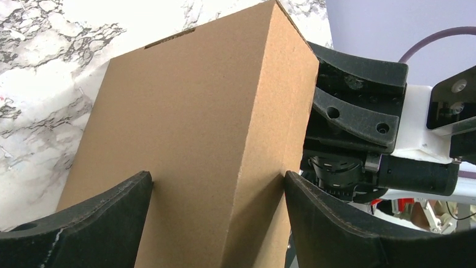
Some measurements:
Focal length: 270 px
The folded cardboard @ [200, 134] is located 1 in from the end effector's fingertips.
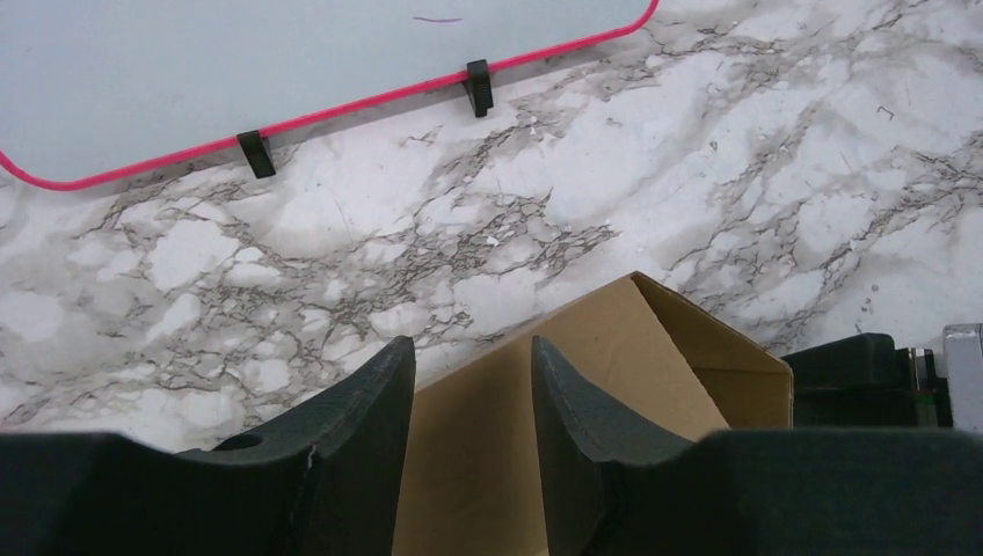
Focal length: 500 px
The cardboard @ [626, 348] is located 2 in from the end effector's fingertips.
